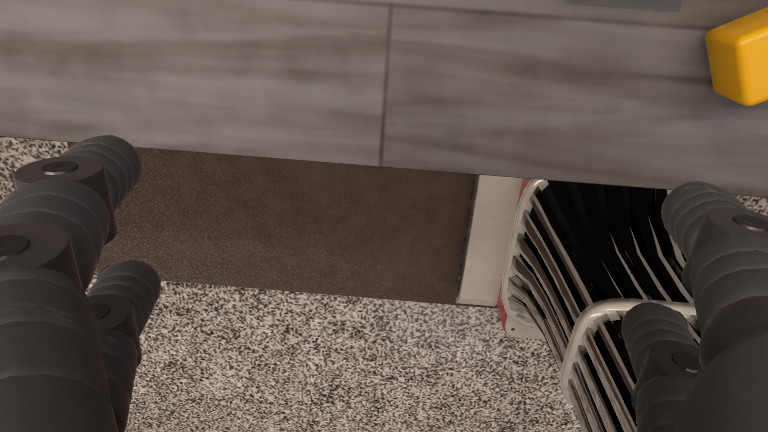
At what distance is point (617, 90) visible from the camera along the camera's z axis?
0.42 meters

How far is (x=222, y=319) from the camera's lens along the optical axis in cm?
158.3

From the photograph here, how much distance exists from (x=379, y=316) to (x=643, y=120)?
120.5 cm

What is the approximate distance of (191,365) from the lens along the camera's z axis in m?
1.68

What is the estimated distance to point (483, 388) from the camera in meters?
1.66

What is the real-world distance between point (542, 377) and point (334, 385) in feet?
2.25

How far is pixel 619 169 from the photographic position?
454 millimetres

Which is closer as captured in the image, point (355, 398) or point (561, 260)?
point (561, 260)

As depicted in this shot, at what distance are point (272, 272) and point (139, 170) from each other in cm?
137.9

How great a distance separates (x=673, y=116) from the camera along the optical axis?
0.43m

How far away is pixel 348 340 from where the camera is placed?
1597 millimetres

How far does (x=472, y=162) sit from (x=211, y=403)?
163.1 cm

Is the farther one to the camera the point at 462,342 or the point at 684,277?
the point at 462,342

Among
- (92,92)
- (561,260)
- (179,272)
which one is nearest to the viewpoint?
(92,92)

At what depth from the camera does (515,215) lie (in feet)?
3.55

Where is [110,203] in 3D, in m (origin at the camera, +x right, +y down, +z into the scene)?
(-0.060, -0.003, 0.109)

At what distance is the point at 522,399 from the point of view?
167.5 cm

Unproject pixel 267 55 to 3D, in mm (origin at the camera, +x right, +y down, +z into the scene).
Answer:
(-99, -136, 424)

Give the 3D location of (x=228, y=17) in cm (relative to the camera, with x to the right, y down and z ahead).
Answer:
(-12.8, -16.3, 41.1)

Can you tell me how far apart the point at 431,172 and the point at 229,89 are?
2.951 ft

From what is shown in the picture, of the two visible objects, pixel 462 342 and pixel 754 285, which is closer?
pixel 754 285

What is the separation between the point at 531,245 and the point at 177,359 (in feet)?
4.09

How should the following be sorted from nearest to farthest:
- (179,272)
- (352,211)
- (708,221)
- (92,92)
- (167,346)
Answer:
(708,221)
(92,92)
(352,211)
(179,272)
(167,346)
